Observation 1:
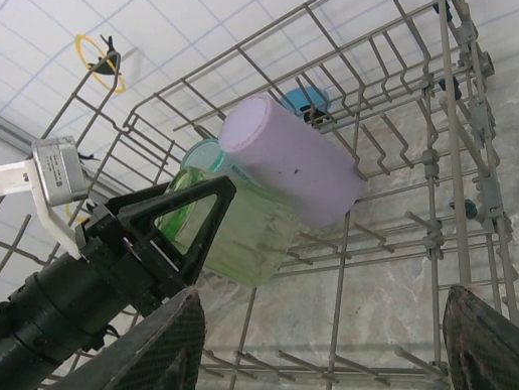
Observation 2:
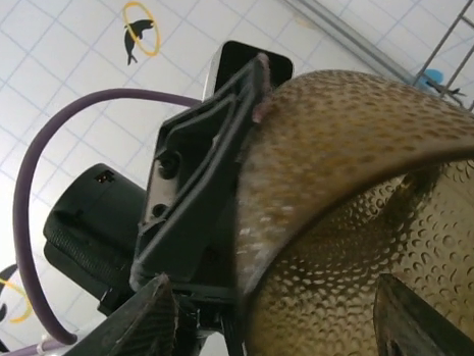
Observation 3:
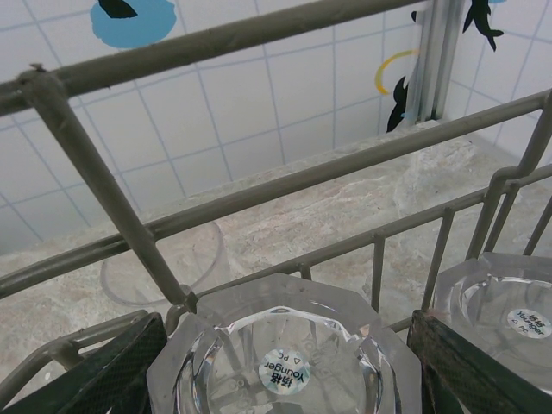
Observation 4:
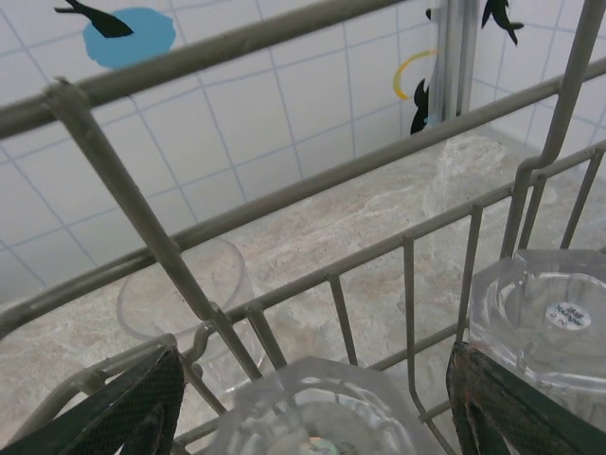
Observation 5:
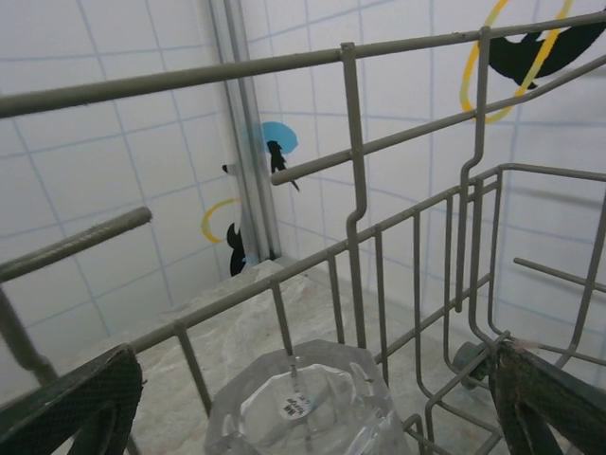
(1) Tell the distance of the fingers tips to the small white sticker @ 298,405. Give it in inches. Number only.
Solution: 1.8
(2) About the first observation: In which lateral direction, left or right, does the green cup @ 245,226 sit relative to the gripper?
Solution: left
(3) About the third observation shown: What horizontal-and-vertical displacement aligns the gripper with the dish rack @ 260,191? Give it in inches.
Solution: left by 0.3, up by 1.6
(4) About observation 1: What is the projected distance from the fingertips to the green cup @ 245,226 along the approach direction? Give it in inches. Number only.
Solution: 7.9
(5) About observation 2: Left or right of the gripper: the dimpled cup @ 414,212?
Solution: right
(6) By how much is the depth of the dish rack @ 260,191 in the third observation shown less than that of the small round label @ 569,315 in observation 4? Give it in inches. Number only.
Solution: 1.7
